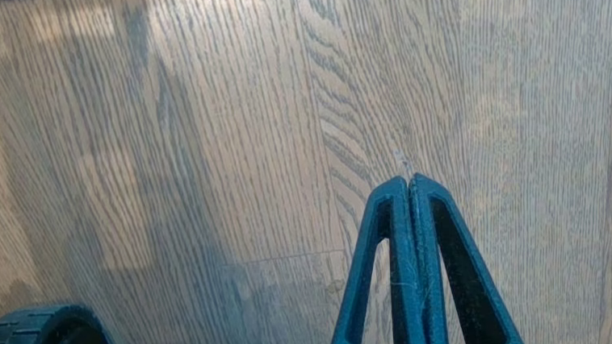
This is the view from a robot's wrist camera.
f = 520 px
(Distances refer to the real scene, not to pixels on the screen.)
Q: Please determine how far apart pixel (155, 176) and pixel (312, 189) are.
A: Roughly 145 millimetres.
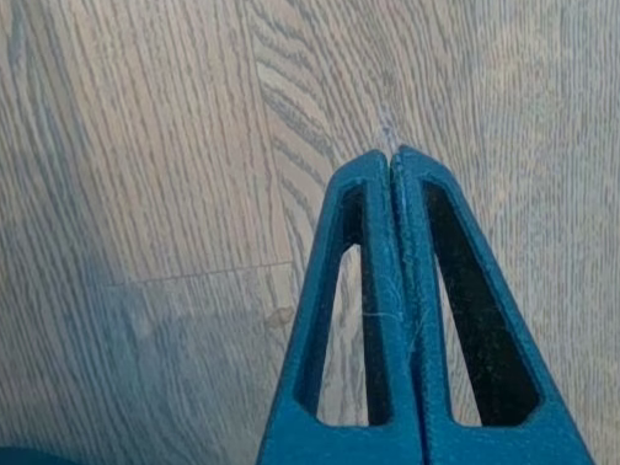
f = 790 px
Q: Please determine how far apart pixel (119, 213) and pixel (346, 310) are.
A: Roughly 158 millimetres.
